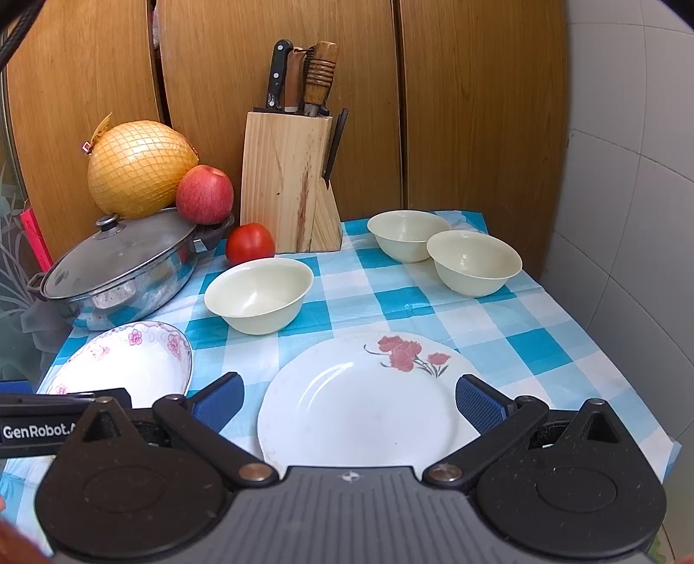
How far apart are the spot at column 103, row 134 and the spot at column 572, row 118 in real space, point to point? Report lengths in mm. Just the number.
834
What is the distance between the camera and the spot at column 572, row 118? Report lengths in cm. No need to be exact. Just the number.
47
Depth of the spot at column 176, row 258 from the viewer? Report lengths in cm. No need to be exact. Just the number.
36
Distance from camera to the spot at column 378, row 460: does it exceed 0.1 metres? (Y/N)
Y
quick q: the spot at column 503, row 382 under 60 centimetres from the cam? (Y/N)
Y
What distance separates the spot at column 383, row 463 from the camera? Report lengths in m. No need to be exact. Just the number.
0.20
